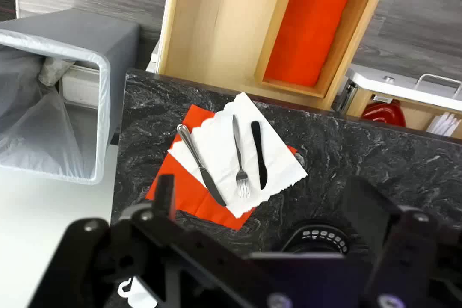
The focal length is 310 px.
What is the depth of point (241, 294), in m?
0.071
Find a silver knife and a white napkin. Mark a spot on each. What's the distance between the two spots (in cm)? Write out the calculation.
Silver knife: at (184, 134), depth ~ 62.8 cm
White napkin: at (212, 135), depth ~ 63.3 cm
Difference in the image plane ~ 5.7 cm
Depth difference = 63.3 - 62.8 = 0.5 cm
Distance = sqrt(difference in the image plane**2 + depth difference**2) = sqrt(5.7**2 + 0.5**2) = 5.7 cm
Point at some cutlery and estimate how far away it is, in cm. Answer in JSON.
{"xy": [243, 182], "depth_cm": 69.4}
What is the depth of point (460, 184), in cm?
71.2
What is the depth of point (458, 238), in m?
0.111
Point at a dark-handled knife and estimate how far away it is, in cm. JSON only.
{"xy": [256, 128], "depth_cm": 62.8}
